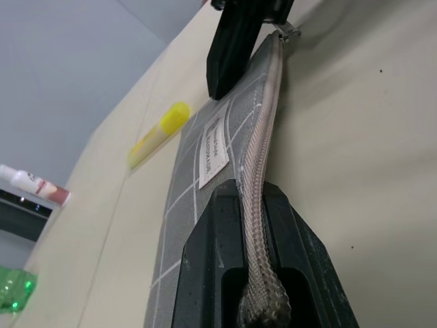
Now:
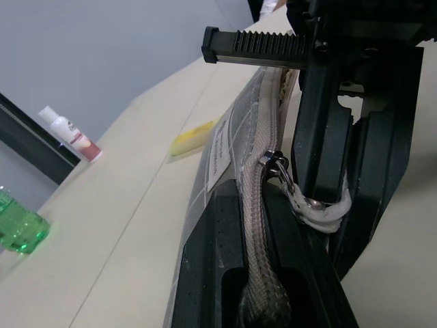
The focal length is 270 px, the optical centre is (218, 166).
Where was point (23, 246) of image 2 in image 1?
[14, 304]
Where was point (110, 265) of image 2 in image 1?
[97, 281]
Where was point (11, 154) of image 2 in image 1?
out of view
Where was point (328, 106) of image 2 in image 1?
moved
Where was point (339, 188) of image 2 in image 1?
moved
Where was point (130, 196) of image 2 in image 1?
[103, 217]
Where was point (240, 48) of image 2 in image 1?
moved
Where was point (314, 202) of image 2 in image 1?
moved
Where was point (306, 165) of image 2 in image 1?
moved
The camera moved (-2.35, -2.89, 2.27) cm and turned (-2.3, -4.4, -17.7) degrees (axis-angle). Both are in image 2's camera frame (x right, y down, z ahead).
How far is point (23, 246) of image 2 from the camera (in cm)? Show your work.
In image 1: (14, 304)
Lens distortion: small
Corrected for the turn = (14, 304) rotated by (2.3, 4.4, 17.7) degrees = (19, 223)
Shift in y = 223 - 246 = -23 px
Pixels from centre = 223 - 166 = 57 px
Depth = (focal length * move down - pixels from centre * move ahead) / shift = (270 * (-2.89) - 57 * 2.27) / (-23) = (-780.3 - 129.39) / (-23) = -909.69 / (-23) = 39.6 cm
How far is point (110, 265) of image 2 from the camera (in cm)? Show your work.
In image 1: (97, 281)
Lens distortion: small
Corrected for the turn = (97, 281) rotated by (2.3, 4.4, 17.7) degrees = (96, 228)
Shift in y = 228 - 265 = -37 px
Pixels from centre = 228 - 166 = 62 px
Depth = (focal length * move down - pixels from centre * move ahead) / shift = (270 * (-2.89) - 62 * 2.27) / (-37) = (-780.3 - 140.74) / (-37) = -921.04 / (-37) = 24.9 cm
